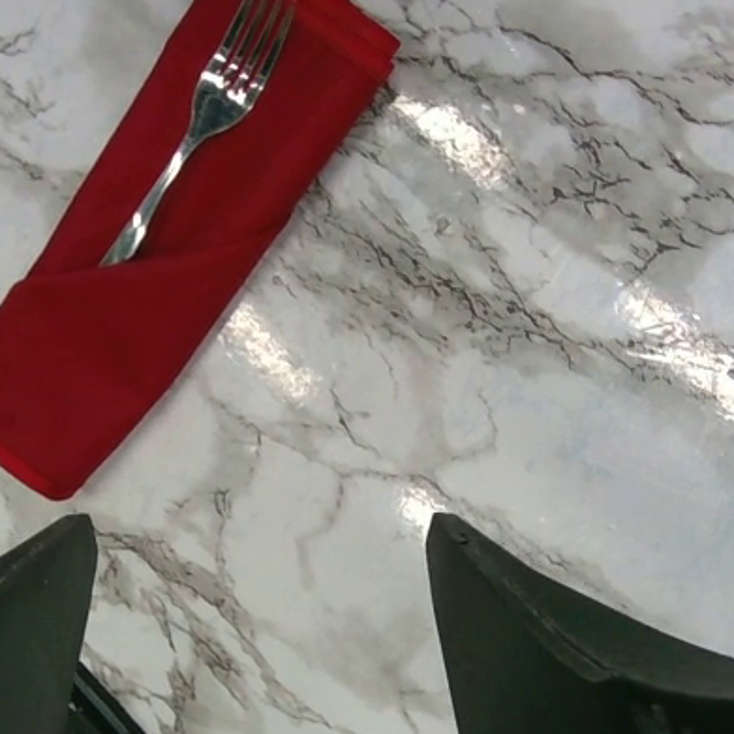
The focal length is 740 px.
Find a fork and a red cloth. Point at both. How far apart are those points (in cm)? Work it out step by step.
Fork: pixel (239, 68), depth ≈ 28.1 cm
Red cloth: pixel (85, 344), depth ≈ 31.9 cm
Difference in the image plane ≈ 12.3 cm
Depth difference = 31.9 − 28.1 = 3.8 cm
Total distance = √(difference in the image plane² + depth difference²) = √(12.3² + 3.8²) = 12.9 cm
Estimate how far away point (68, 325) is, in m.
0.319
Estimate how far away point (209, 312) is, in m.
0.307
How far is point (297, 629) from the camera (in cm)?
33.5
